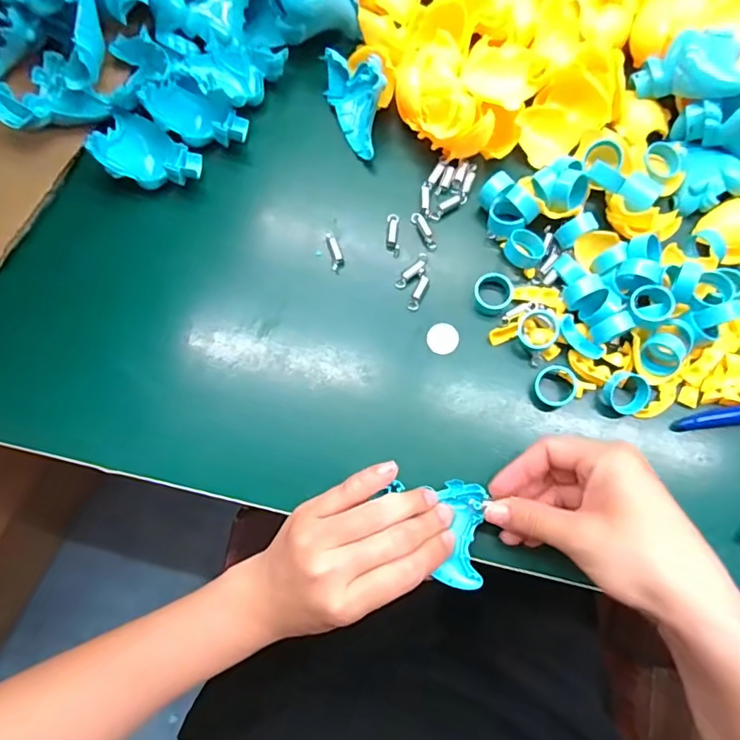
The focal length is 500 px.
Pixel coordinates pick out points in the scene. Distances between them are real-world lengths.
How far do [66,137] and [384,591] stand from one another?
374 millimetres

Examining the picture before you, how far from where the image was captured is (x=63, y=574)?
97.4cm

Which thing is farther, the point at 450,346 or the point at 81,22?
the point at 81,22

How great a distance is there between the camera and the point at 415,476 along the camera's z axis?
32.0cm

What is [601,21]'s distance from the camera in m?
0.351

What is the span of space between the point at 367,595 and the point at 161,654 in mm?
148

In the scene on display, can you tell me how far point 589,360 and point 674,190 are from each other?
0.132m

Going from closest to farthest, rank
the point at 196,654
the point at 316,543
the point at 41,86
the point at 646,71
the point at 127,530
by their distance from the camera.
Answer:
the point at 316,543 < the point at 196,654 < the point at 646,71 < the point at 41,86 < the point at 127,530

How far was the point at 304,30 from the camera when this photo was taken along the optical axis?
0.370 metres

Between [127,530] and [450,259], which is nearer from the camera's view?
[450,259]

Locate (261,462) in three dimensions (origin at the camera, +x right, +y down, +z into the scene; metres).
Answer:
(-0.069, 0.062, 0.335)

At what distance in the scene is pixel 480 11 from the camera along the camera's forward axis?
0.345 m

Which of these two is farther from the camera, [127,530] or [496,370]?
[127,530]

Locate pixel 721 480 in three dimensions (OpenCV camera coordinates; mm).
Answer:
(220, 70, 293)

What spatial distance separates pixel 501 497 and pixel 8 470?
31.08 inches

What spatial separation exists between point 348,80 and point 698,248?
0.268 meters

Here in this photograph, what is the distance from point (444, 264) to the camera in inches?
13.64

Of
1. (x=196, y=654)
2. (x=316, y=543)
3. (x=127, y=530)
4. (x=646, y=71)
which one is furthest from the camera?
(x=127, y=530)

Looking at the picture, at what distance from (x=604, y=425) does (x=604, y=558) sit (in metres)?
0.107

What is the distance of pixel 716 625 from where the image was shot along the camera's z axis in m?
0.197

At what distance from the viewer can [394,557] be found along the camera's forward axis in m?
0.257

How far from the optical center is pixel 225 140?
1.202 ft

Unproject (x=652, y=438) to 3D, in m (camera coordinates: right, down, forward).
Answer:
(0.180, 0.044, 0.304)
